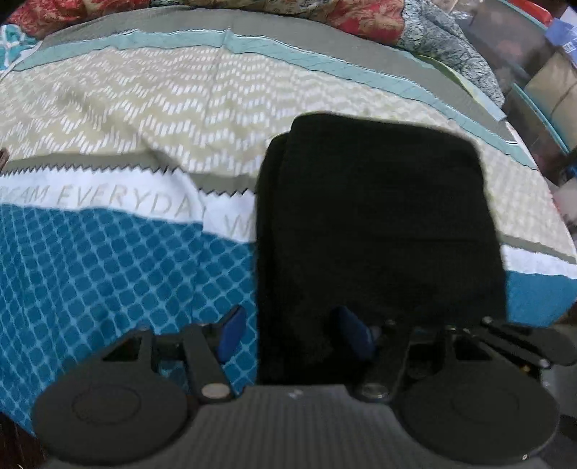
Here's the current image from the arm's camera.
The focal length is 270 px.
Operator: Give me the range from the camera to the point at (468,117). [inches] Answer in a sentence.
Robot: Seen from the camera, the point at (468,117) lies at a depth of 19.6 inches.
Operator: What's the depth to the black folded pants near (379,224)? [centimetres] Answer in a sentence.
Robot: Along the camera's viewing axis, the black folded pants near (379,224) is 15.9 centimetres out.
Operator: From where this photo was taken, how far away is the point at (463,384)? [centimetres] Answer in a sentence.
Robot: The range from the camera to the point at (463,384) is 5.6 centimetres.
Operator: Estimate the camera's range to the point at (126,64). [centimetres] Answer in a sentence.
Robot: From the lens, the point at (126,64) is about 24.8 centimetres away.
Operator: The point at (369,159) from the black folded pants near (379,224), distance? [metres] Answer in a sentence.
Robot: Measured point to point, the point at (369,159) and the black folded pants near (379,224) are 0.047 metres apart.
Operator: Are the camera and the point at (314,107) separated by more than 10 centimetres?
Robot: Yes.
